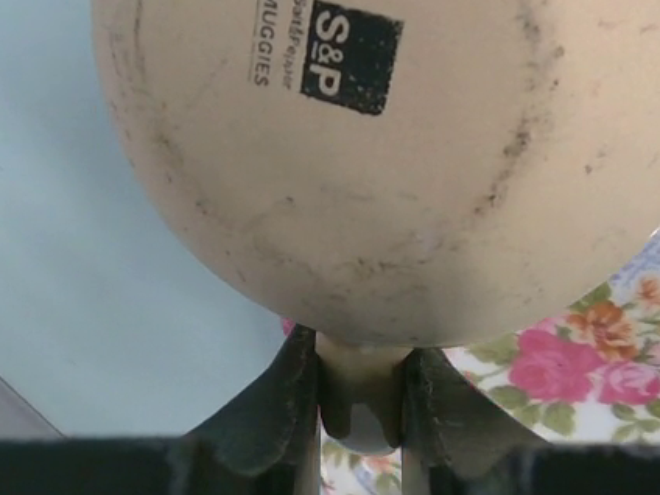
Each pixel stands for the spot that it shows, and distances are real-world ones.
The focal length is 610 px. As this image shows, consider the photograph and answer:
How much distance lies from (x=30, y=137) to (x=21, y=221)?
0.097 feet

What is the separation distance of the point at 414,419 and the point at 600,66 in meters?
0.057

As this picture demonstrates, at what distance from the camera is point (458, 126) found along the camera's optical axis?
2.73 inches

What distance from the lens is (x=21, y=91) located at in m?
0.190

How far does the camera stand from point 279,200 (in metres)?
0.080

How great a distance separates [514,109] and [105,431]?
208mm

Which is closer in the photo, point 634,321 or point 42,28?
point 634,321

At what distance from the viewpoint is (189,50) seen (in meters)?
0.077

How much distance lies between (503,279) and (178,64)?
0.050m

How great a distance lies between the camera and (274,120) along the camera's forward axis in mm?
75

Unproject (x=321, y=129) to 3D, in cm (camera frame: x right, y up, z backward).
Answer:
(-0.1, 1.4, -7.4)

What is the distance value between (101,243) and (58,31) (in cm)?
6.4

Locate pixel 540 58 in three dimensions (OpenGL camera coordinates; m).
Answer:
(0.023, 0.021, -0.066)

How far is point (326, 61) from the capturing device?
0.071 meters

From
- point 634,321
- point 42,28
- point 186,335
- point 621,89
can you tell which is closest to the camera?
point 621,89

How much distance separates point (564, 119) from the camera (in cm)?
6.8

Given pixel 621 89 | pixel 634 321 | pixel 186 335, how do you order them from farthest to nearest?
pixel 186 335, pixel 634 321, pixel 621 89

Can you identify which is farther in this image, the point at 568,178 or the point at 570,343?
the point at 570,343

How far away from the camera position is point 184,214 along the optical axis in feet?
0.295

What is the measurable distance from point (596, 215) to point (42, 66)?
0.553 ft

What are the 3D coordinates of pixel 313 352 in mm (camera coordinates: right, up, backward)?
(-3, -20, -118)

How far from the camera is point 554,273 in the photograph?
81 mm
